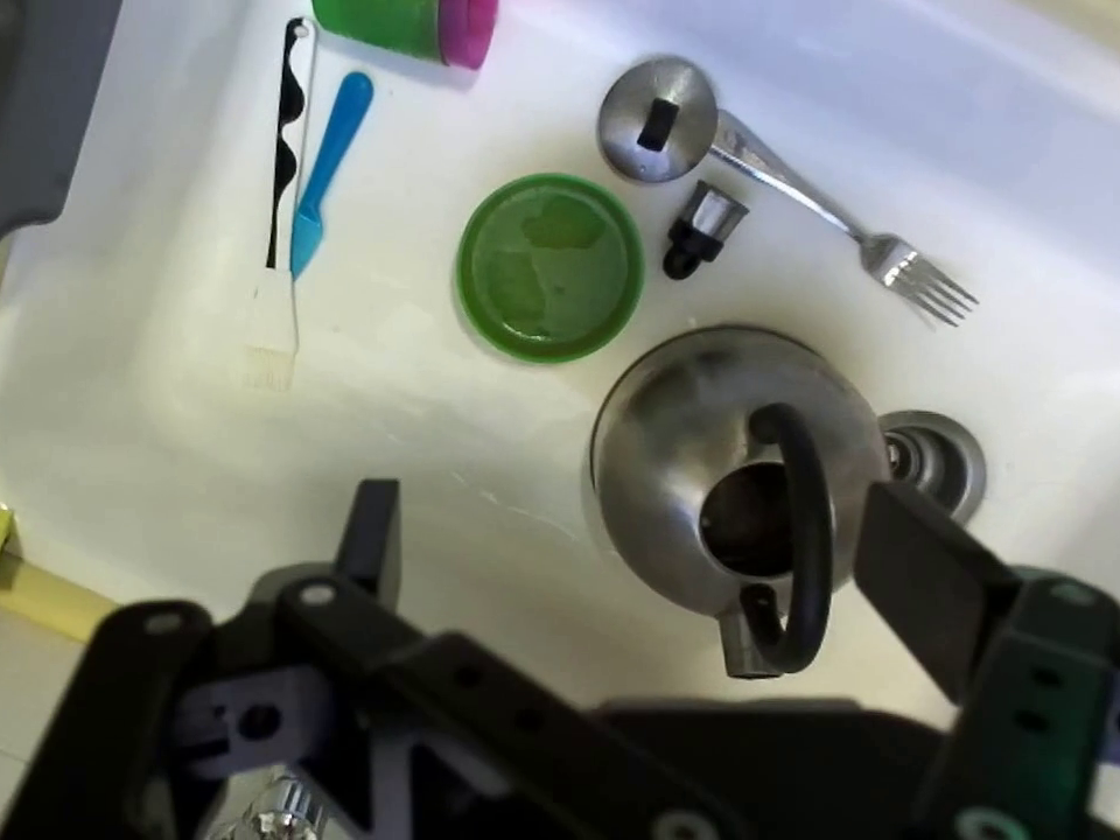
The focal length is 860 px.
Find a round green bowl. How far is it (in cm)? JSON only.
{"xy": [551, 267], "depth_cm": 59.3}
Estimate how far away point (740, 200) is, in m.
0.577
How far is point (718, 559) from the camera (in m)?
0.527
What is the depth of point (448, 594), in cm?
62.9
